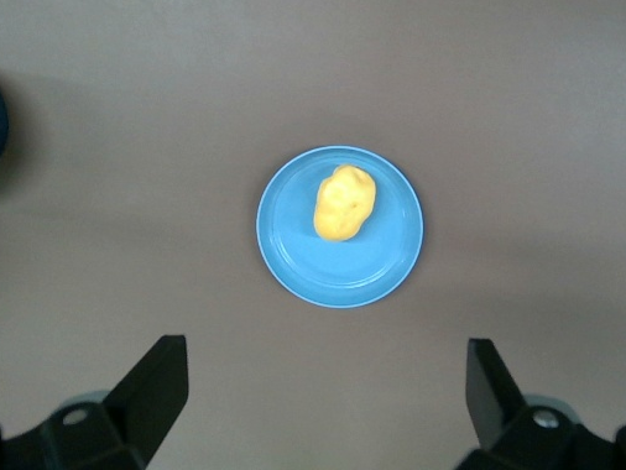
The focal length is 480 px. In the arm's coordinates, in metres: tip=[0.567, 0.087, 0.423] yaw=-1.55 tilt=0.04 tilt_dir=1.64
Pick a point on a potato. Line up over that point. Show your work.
Potato: pixel (344, 202)
Spot straight below the gripper: (362, 188)
Error right in the picture ≈ -0.019 m
Error up in the picture ≈ -0.015 m
Picture right, in the arm's axes = (cos(yaw), sin(yaw)) = (cos(-1.55), sin(-1.55)) = (0.021, -1.000)
Picture up, in the arm's axes = (-sin(yaw), cos(yaw)) = (1.000, 0.021)
Move = error right × picture right + error up × picture up = -0.019 × (0.021, -1.000) + (-0.015) × (1.000, 0.021) = (-0.015, 0.019) m
Goal = tip + move = (0.567, 0.087) + (-0.015, 0.019) = (0.552, 0.106) m
Length of the move = √((-0.015)² + 0.019²) = 0.024 m
Lined up already (within 0.02 m)? 0.024 ≥ 0.02, so no
